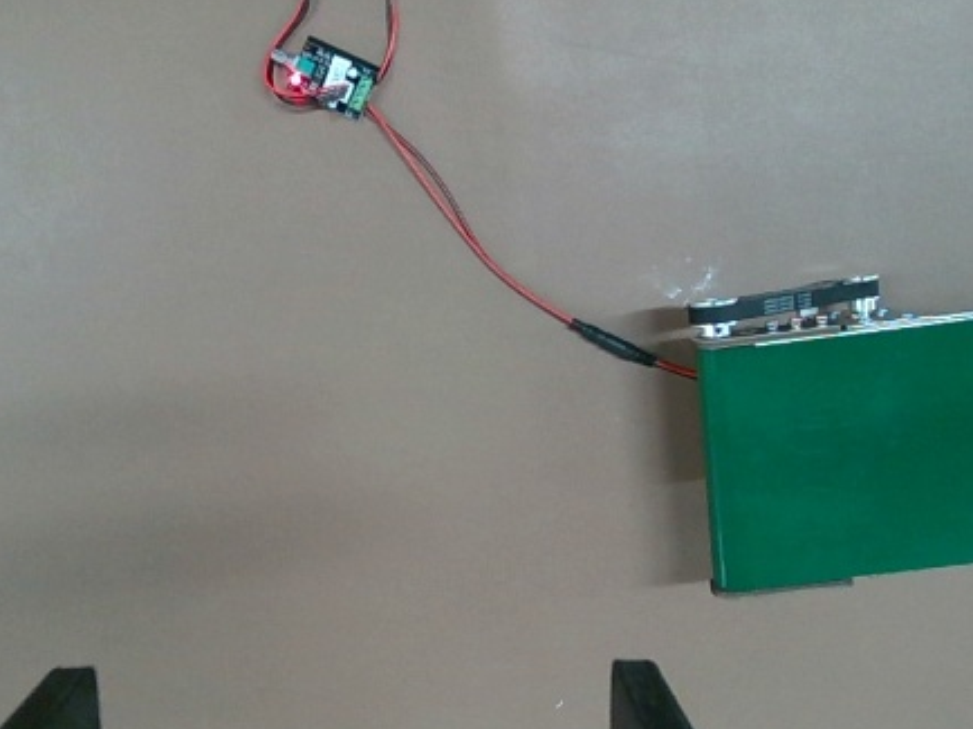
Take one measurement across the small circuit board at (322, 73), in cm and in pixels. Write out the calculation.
Actual span ≈ 5.2 cm
Endpoints: (292, 60), (369, 95)
Apparent span = √((369 - 292)² + (95 - 60)²) = 85 px
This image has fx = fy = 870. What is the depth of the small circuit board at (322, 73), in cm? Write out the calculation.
Depth = focal length × actual span / apparent span = 870 × 5.2 / 85 = 53.2 cm
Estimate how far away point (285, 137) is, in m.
0.550
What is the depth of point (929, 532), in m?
0.505
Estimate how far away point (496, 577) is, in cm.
59.2
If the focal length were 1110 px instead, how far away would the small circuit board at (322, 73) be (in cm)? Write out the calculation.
Depth = focal length × actual span / apparent span = 1110 × 5.2 / 85 = 67.9 cm
